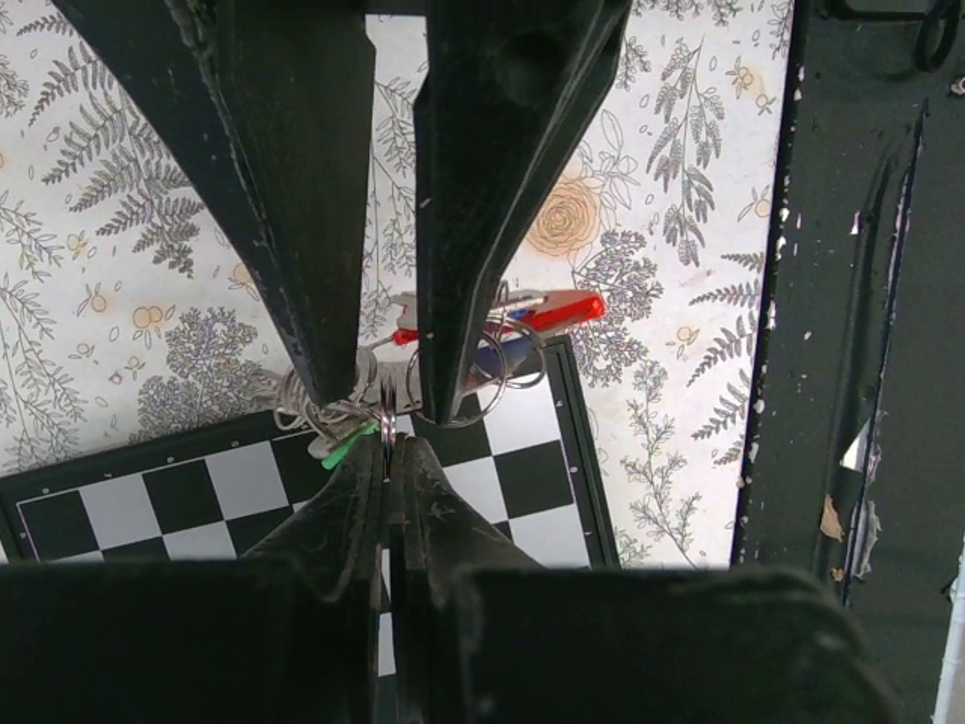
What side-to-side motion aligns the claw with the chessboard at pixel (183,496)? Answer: left 4.5 inches
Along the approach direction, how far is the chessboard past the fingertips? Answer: 3.3 inches
